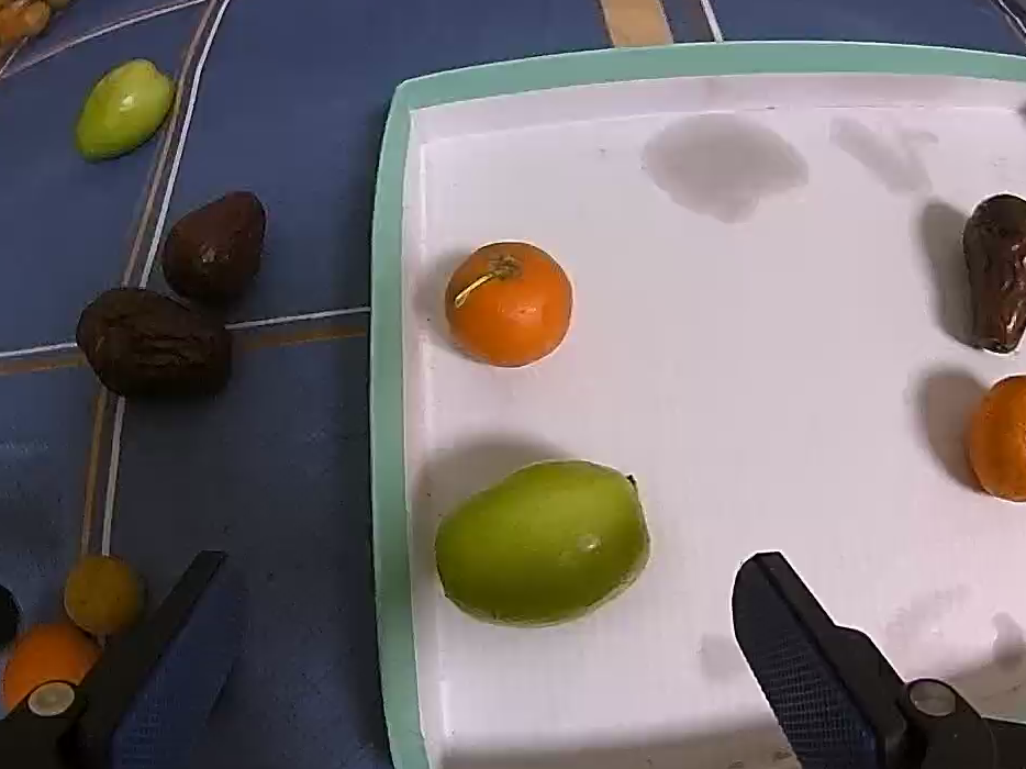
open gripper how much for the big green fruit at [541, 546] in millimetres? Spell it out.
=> Forty-nine millimetres
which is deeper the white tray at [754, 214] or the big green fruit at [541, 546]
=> The white tray
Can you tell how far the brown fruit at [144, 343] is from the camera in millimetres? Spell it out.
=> One hundred ninety-seven millimetres
